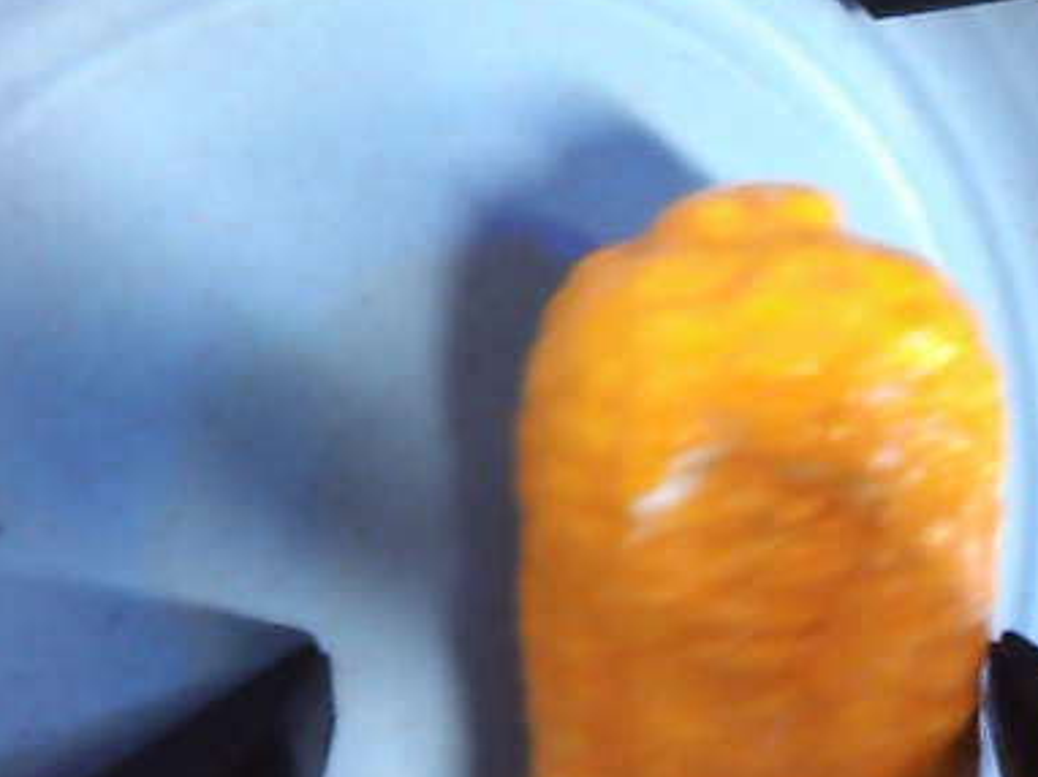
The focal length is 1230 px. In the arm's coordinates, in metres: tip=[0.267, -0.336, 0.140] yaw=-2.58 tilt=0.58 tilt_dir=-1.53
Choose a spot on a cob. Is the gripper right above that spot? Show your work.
Cob: pixel (759, 593)
Where the gripper would land: (674, 672)
Error right in the picture ≈ 0.003 m
Error up in the picture ≈ 0.009 m
Picture right, in the arm's axes = (cos(yaw), sin(yaw)) = (cos(-2.58), sin(-2.58)) = (-0.846, -0.533)
Picture up, in the arm's axes = (-sin(yaw), cos(yaw)) = (0.533, -0.846)
Move = error right × picture right + error up × picture up = 0.003 × (-0.846, -0.533) + 0.009 × (0.533, -0.846) = (0.002, -0.009) m
New position = tip + move = (0.267, -0.336) + (0.002, -0.009) = (0.269, -0.345) m
Distance to move = √(0.002² + (-0.009)²) = 0.009 m
Lined up (within 0.02 m)? 0.009 < 0.02, so yes
